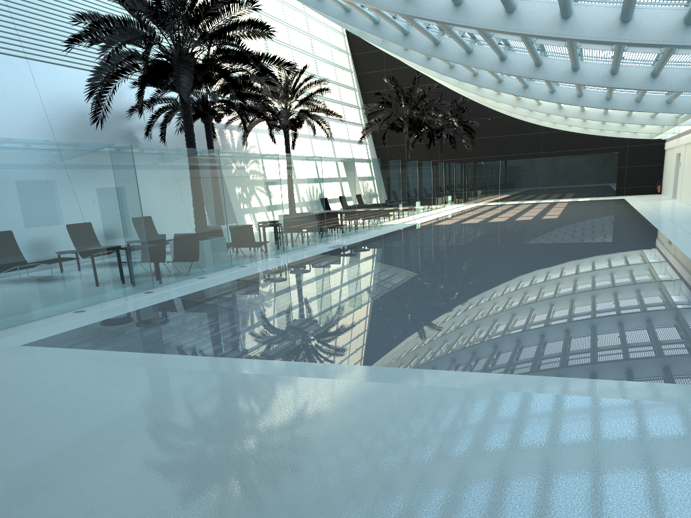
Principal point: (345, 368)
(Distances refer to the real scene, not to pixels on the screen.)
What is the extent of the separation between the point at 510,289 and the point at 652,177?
33656mm

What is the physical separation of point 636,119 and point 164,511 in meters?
28.5

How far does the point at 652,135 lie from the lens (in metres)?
35.0

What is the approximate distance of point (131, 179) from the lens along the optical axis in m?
10.8

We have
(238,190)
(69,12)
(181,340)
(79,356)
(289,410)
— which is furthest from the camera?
(69,12)

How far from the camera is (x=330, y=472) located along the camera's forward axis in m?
3.66

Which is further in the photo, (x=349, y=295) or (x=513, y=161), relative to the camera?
(x=513, y=161)

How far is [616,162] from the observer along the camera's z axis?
118ft

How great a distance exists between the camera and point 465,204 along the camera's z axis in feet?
130

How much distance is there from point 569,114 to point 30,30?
2135cm

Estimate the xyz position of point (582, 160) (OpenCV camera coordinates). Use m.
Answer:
(14.77, -12.97, 36.73)

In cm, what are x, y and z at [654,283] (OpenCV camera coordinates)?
(481, -132, 915)

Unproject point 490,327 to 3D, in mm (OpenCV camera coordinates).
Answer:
(1761, -496, 7124)

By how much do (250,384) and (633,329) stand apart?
4.34 metres

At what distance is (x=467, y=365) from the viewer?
5740mm

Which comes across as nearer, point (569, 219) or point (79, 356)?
point (79, 356)

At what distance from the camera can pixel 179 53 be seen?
13.4m

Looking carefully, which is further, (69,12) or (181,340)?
(69,12)

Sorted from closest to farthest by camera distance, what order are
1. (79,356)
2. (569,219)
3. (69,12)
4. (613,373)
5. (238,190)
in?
1. (613,373)
2. (79,356)
3. (238,190)
4. (69,12)
5. (569,219)

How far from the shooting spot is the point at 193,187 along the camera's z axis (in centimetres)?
1247

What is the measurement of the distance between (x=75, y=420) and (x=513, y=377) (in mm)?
3762

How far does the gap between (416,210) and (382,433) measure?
25.8m

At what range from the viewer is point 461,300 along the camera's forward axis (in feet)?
28.9
